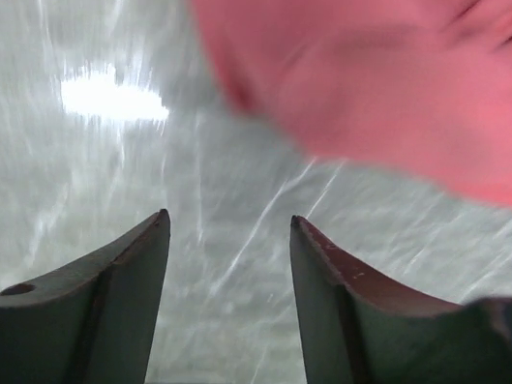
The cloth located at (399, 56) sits 5.1 in from the gripper's fingertips.
